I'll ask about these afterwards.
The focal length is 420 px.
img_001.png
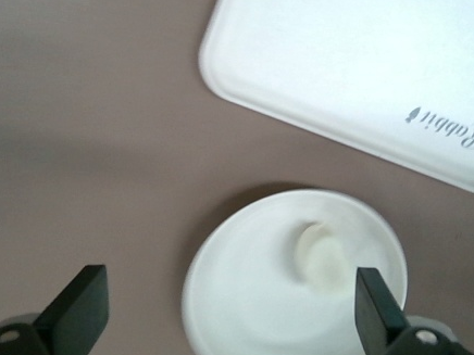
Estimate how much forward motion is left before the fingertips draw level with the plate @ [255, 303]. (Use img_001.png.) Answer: 208 millimeters.
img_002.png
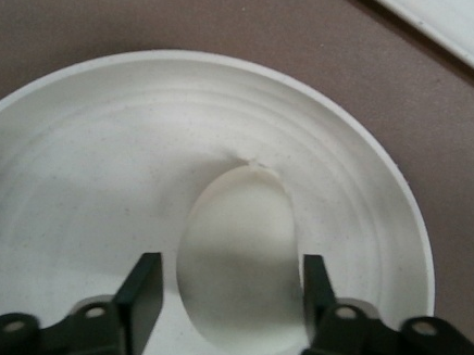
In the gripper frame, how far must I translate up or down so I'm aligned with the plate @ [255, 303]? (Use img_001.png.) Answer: Down 111 millimeters.
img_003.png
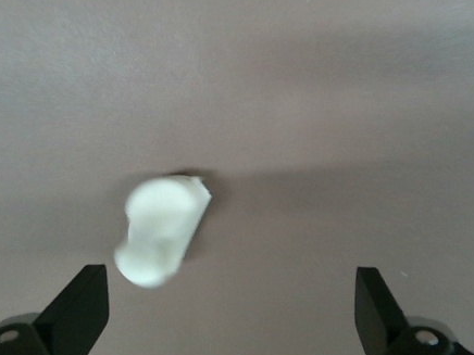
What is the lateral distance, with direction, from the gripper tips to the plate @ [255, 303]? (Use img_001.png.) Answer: Right 7 millimeters.
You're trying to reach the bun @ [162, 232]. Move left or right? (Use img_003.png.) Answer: Left.
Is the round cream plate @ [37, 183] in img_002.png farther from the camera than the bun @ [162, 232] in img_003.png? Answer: Nope.
